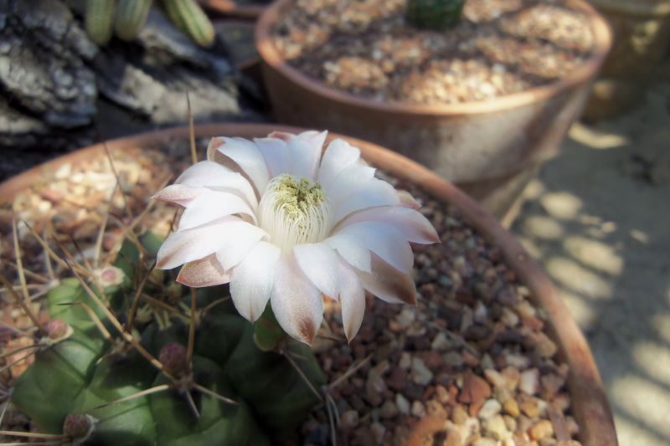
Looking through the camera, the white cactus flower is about 173mm away.
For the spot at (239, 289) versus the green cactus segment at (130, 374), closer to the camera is the spot at (239, 289).
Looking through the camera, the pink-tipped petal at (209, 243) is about 163mm away.
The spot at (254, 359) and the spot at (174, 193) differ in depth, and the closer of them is the spot at (174, 193).
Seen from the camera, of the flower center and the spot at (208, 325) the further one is the spot at (208, 325).
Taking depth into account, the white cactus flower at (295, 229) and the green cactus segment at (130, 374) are 53mm apart.
